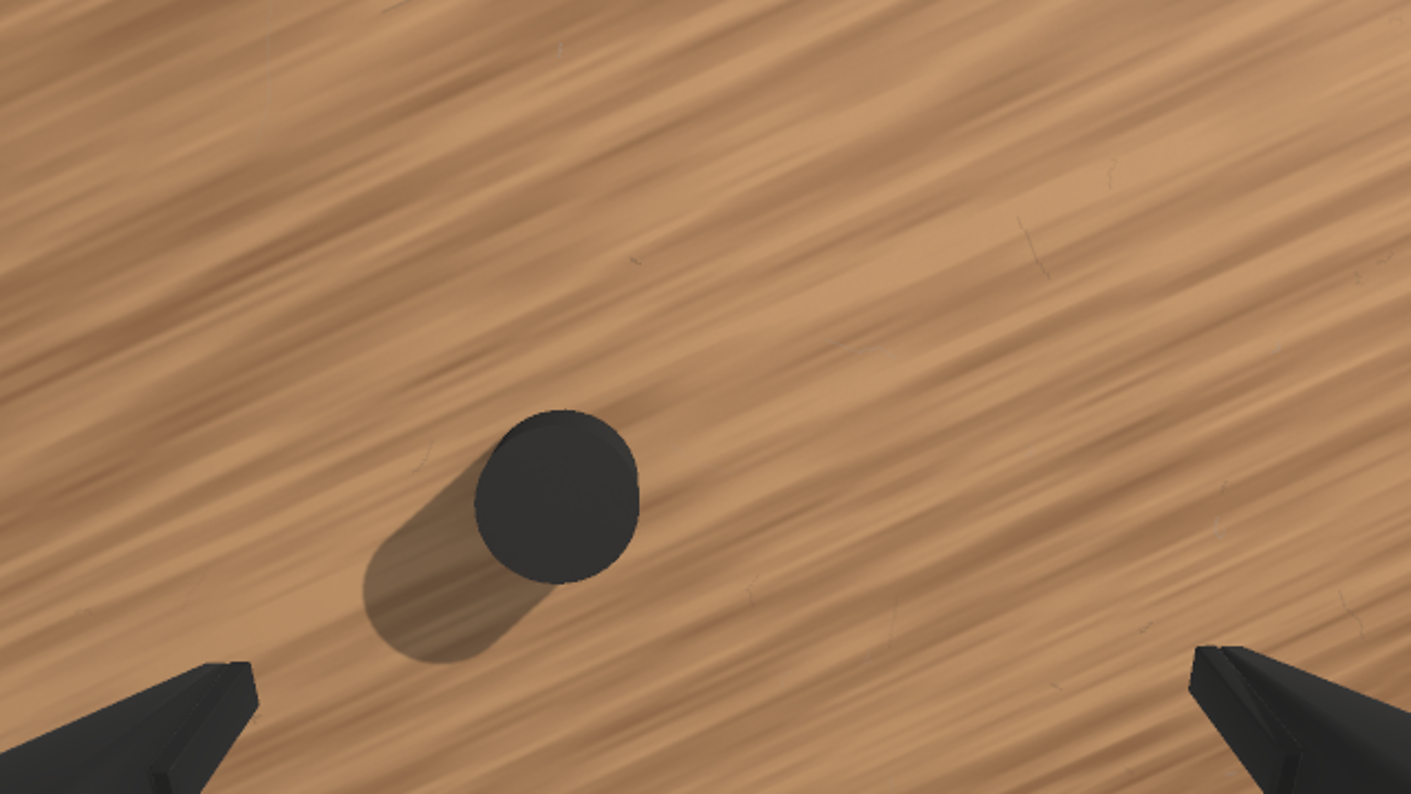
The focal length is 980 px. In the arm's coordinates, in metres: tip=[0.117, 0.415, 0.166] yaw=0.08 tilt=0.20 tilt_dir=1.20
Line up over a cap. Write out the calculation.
Cap: pixel (558, 497)
Spot straight below the gripper: (684, 500)
Error right in the image ≈ -0.022 m
Error up in the image ≈ 0.006 m
Image right, in the arm's axes = (cos(yaw), sin(yaw)) = (cos(0.08), sin(0.08)) = (0.997, 0.080)
Image up, in the arm's axes = (-sin(yaw), cos(yaw)) = (-0.080, 0.997)
Move = error right × image right + error up × image up = -0.022 × (0.997, 0.080) + 0.006 × (-0.080, 0.997) = (-0.022, 0.004) m
Goal = tip + move = (0.117, 0.415) + (-0.022, 0.004) = (0.095, 0.419) m
Length of the move = √((-0.022)² + 0.004²) = 0.022 m
Already lined up (within 0.02 m)? 0.022 ≥ 0.02, so no
